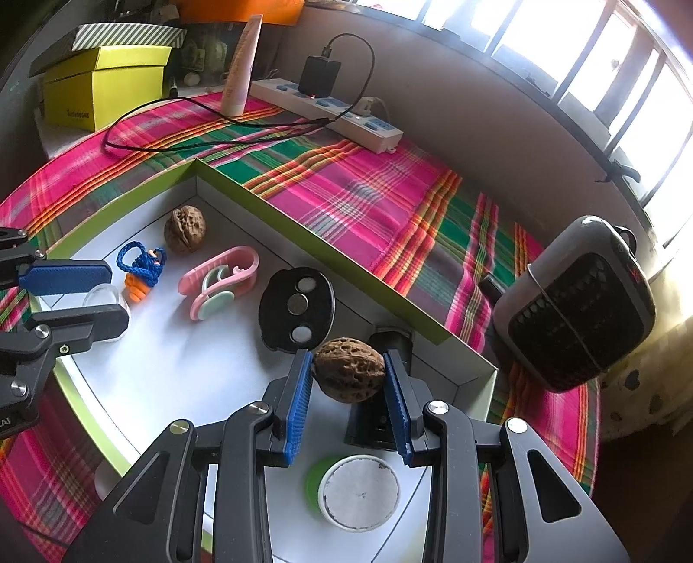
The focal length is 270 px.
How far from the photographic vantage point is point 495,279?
0.238 m

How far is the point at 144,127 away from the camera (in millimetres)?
212

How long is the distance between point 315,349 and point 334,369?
2.5 cm

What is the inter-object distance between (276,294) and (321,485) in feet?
0.314

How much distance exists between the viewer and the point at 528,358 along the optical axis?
0.174 m

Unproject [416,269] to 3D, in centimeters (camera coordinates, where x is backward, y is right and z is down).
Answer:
(-21.0, 5.8, -1.7)

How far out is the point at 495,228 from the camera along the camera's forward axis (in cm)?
32.1

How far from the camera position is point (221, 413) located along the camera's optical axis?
10.9 centimetres

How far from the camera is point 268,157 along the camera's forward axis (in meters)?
0.234

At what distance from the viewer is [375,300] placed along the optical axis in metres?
0.146

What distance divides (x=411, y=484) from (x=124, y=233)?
0.763 feet

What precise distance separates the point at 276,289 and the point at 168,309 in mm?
65

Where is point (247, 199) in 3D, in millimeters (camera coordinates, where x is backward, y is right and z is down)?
(-150, -59, -56)

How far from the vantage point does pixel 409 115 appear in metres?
0.399

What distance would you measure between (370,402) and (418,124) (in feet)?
1.540

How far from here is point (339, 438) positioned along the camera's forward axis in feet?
0.393

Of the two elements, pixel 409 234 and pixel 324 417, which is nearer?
pixel 324 417

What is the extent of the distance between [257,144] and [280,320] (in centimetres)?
21.4

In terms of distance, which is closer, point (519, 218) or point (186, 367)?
point (186, 367)

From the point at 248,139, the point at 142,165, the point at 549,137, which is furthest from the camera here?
the point at 549,137

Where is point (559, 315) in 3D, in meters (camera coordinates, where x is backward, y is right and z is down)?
(-0.145, 0.154, 0.018)

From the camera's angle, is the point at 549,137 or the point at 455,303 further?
the point at 549,137

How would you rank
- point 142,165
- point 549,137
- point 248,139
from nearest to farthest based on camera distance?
point 142,165, point 248,139, point 549,137
